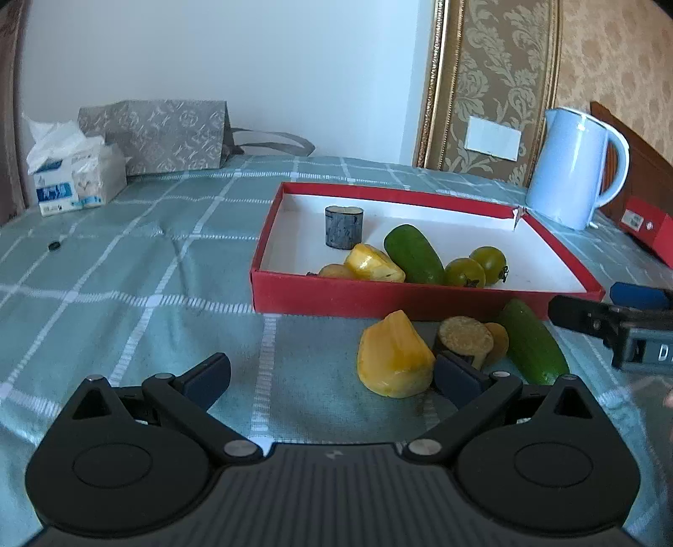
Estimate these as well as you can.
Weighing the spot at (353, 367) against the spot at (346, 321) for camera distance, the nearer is the spot at (353, 367).
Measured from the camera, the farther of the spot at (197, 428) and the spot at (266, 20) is the spot at (266, 20).
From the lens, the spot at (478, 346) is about 15 centimeters away.
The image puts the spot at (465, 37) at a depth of 54 centimeters.
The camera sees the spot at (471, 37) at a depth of 54 centimeters.
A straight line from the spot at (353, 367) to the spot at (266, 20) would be 79 centimeters long.
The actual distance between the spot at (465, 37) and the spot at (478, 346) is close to 76 centimeters.
